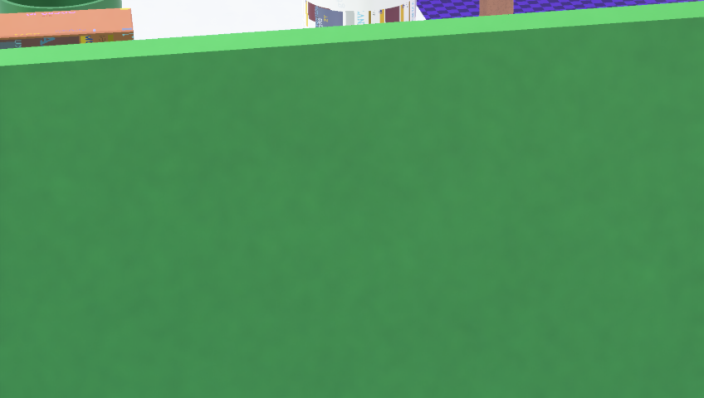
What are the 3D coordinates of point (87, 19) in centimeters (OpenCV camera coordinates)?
(-14.5, -9.8, 124.4)

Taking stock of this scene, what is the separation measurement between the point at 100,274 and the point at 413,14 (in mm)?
608

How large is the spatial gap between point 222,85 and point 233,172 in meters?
0.04

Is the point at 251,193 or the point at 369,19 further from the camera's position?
the point at 369,19

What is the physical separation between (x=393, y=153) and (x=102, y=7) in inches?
25.26

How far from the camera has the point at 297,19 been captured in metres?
1.82

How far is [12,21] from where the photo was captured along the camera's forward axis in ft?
4.08

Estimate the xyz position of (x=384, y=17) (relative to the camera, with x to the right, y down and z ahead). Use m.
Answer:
(0.021, -0.119, 1.490)

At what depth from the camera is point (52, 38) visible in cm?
122.3

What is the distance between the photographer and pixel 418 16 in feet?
5.99

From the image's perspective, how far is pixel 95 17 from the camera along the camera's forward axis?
1246 millimetres

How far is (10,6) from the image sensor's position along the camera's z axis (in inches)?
60.72

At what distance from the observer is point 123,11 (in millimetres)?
1256

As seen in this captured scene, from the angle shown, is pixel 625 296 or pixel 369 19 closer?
pixel 625 296

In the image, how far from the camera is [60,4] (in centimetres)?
161.9

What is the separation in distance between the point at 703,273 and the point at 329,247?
0.552 feet

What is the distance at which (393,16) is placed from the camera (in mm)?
1493

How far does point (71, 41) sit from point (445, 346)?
1.119ft

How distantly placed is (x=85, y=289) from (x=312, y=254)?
9.6cm

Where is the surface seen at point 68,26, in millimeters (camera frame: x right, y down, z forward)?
(-154, -94, 1234)
